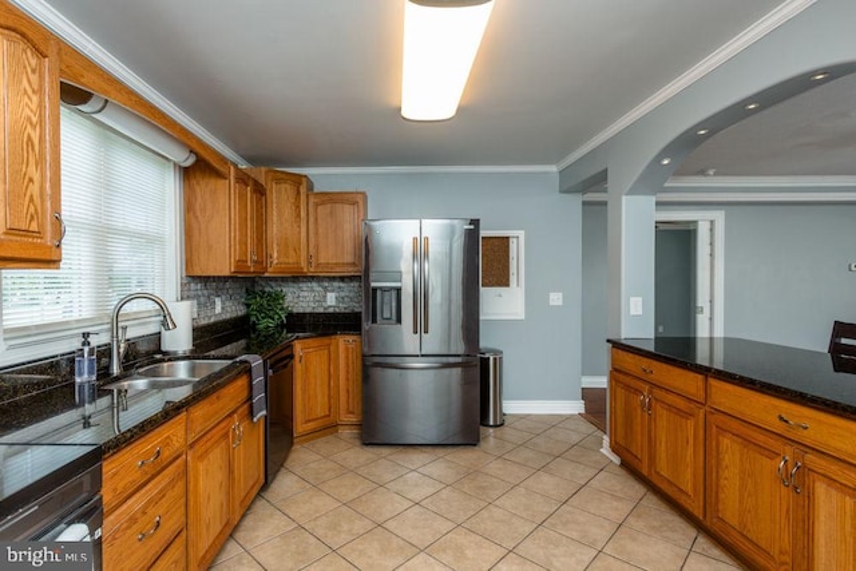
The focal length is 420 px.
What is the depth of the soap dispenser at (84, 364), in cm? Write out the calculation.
Edge pixels: (85, 332), (85, 405)
Actual size ≈ 31.3 cm
Size in pixels = 405 − 332 = 73 px
Depth = focal length × actual size ÷ size in pixels = 420 × 31.3 ÷ 73 = 180.1 cm
